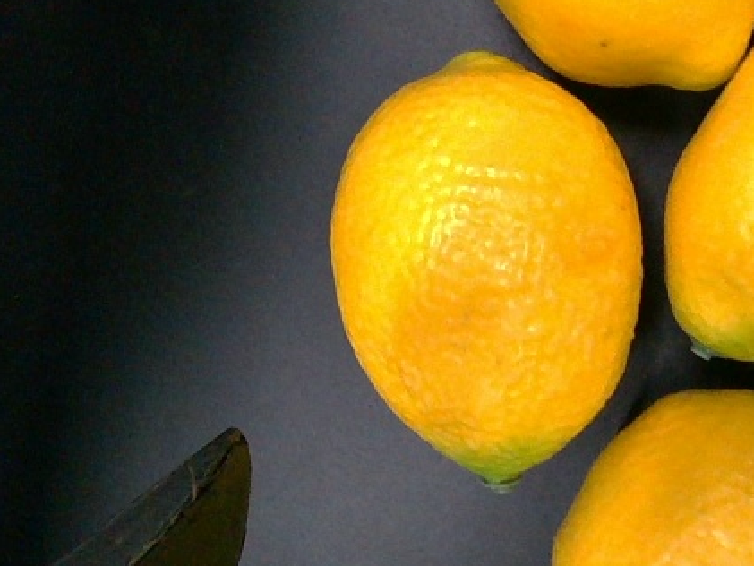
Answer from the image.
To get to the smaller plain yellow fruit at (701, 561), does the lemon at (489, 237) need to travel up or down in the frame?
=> down
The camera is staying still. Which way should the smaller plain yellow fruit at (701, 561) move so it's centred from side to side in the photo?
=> left
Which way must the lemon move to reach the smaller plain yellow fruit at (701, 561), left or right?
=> right
